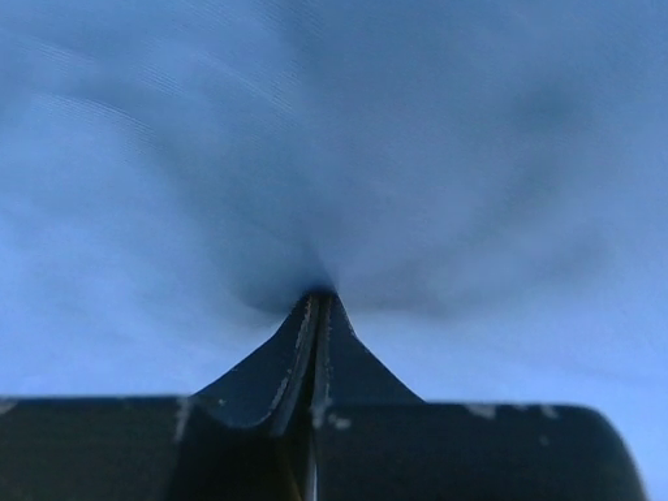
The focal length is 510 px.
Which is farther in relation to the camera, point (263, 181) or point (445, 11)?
point (263, 181)

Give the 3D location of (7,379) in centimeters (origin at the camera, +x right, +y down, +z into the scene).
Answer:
(-12.2, 4.8, 19.1)

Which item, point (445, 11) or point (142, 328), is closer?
point (445, 11)

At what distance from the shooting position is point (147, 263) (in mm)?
132

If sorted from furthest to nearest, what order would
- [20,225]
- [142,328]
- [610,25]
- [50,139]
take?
[142,328]
[20,225]
[50,139]
[610,25]

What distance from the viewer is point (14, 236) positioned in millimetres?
131

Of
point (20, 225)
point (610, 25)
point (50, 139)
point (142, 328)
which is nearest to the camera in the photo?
point (610, 25)

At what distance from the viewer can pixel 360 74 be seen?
89 millimetres

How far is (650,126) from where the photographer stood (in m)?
0.092

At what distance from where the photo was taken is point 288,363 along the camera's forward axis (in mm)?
92

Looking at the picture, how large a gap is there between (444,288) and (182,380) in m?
0.100

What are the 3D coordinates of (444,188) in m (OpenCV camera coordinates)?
(0.023, -0.013, 0.107)

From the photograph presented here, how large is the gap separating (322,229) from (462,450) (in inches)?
3.54

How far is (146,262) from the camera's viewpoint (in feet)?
0.435

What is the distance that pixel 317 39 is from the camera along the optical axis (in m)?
0.085

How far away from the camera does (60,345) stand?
16.8 centimetres

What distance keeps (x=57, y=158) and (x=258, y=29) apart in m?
0.057

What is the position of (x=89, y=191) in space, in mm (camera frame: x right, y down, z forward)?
(-56, -13, 117)

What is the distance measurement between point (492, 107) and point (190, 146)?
0.059m

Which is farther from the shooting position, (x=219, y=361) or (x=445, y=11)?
(x=219, y=361)

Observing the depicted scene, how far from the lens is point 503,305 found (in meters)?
0.136

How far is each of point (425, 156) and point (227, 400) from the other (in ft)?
0.193

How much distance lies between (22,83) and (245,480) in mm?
89
